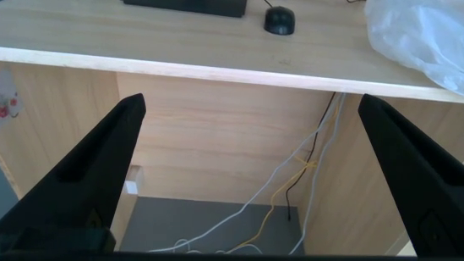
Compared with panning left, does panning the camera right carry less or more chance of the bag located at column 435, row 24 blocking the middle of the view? more
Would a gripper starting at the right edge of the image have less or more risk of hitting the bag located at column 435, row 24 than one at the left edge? more
